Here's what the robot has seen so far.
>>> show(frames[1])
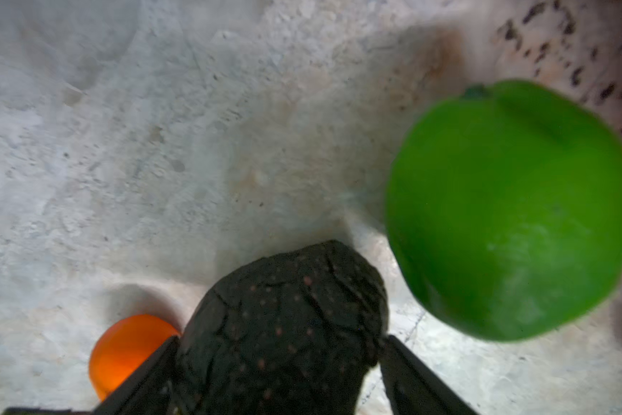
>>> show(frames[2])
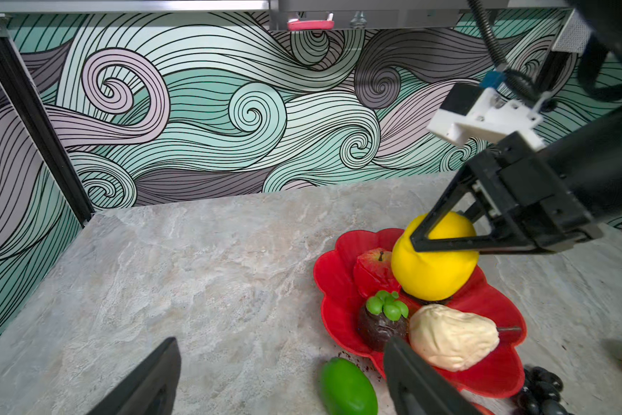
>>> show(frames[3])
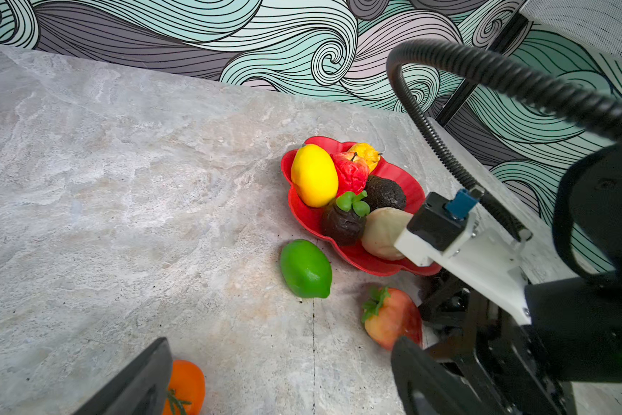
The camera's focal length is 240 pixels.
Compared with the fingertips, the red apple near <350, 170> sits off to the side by 0.105 metres to the right.
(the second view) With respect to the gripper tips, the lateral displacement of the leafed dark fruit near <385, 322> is 0.128 metres to the right.
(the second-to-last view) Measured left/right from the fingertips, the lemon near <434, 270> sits 0.138 metres to the right.
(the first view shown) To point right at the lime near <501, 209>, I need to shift 0.045 metres to the right and 0.065 metres up.
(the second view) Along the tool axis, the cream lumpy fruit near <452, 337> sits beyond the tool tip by 0.112 metres.
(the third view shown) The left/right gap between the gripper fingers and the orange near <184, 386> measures 0.070 metres to the left.
